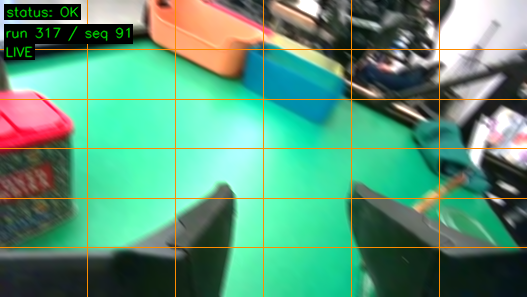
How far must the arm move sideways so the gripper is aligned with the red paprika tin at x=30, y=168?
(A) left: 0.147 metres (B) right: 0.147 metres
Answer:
A
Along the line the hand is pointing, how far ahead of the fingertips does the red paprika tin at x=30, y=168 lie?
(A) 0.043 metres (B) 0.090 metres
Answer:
A
